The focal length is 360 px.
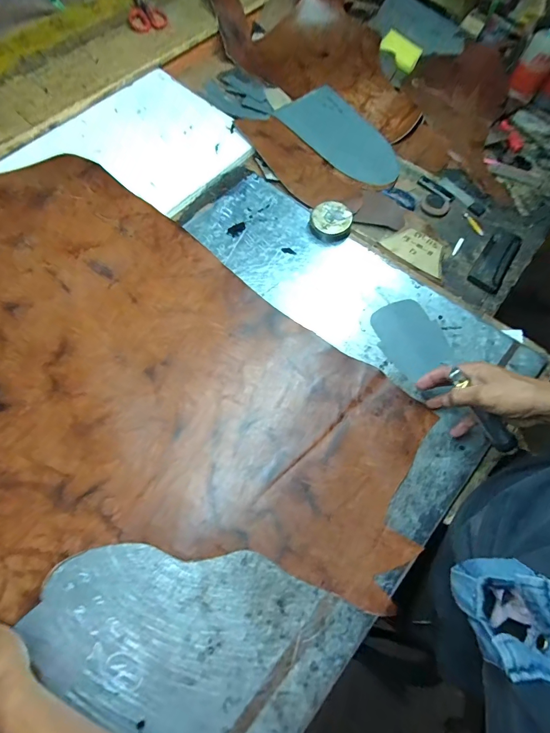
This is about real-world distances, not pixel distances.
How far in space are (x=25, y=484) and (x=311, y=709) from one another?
45.0 centimetres

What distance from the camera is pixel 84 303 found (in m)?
0.60

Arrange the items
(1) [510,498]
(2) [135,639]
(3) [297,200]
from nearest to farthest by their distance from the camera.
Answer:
(1) [510,498] → (2) [135,639] → (3) [297,200]

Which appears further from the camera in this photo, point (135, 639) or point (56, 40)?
point (56, 40)

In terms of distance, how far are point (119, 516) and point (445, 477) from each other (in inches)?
17.57

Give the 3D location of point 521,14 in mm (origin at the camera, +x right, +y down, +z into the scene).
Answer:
(614, -878, 874)

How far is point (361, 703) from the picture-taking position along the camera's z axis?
1210 millimetres

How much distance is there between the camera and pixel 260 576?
0.47 meters

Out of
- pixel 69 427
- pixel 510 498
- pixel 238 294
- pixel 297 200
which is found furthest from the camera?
pixel 297 200

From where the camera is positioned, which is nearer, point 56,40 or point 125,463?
point 125,463

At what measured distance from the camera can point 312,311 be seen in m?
0.61

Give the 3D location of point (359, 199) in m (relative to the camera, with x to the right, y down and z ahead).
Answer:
(0.169, -0.335, 0.715)

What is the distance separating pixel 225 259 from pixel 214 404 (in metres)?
0.27

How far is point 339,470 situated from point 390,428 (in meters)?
0.10

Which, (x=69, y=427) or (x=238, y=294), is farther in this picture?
(x=238, y=294)

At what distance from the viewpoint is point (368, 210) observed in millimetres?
712

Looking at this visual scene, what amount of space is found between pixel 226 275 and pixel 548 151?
31.23 inches

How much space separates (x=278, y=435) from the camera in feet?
1.74

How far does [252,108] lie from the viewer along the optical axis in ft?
2.65

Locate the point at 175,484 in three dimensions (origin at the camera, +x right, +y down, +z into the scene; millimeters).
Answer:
(-136, 161, 504)

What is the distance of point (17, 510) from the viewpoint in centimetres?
49.0

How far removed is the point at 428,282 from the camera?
64.0 centimetres

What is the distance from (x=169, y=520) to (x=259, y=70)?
1.02 m
